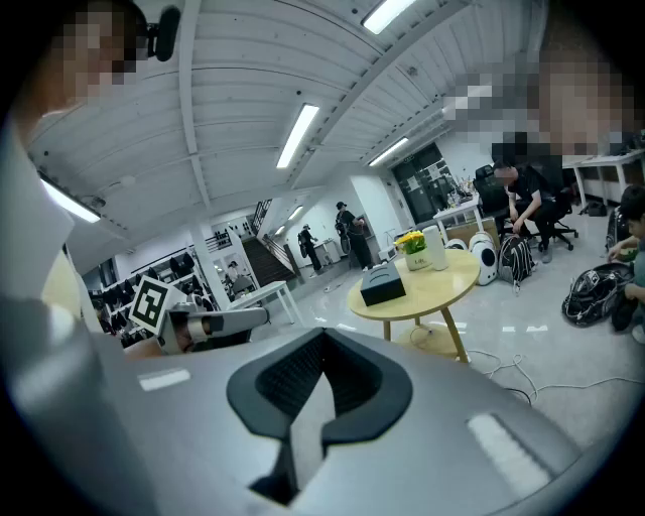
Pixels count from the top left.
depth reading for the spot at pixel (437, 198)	1.9 m
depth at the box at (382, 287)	0.5 m
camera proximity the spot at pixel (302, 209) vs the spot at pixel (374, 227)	the spot at pixel (374, 227)
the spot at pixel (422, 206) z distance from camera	4.5 m
